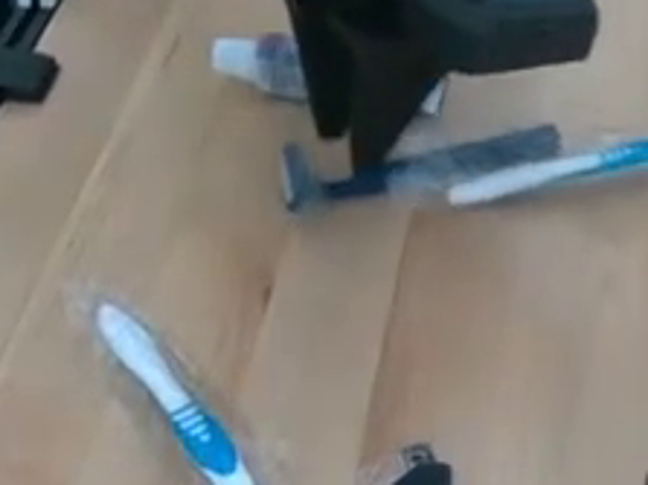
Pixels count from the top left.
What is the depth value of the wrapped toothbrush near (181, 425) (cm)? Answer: 31.9 cm or so.
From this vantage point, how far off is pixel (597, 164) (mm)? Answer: Approximately 366 mm.
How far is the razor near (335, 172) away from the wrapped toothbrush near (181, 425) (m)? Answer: Around 0.129 m, point to point.
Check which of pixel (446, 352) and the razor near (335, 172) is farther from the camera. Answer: The razor near (335, 172) is deeper.
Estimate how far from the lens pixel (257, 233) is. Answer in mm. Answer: It's 382 mm away.
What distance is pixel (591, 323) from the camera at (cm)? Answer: Roughly 32.8 cm from the viewpoint.
